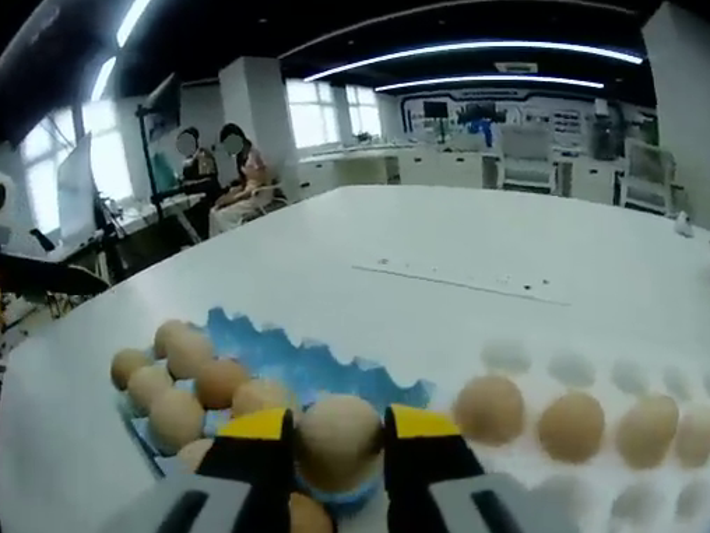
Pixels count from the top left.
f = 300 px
measured depth of the spot at pixel [176, 221]: 182.6 cm
the spot at pixel [452, 432] depth: 7.8 cm
the spot at pixel [502, 193] to the spot at pixel [417, 44] straight line: 453.9 cm
